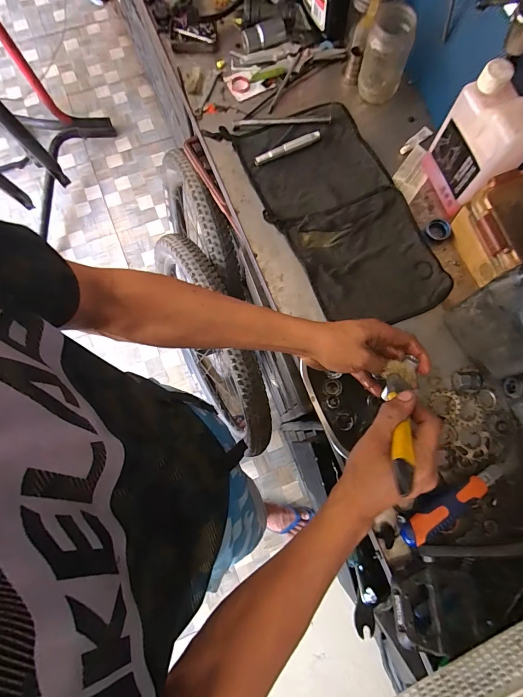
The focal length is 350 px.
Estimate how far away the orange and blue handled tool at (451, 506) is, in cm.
50.1
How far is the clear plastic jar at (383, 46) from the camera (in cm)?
60.0
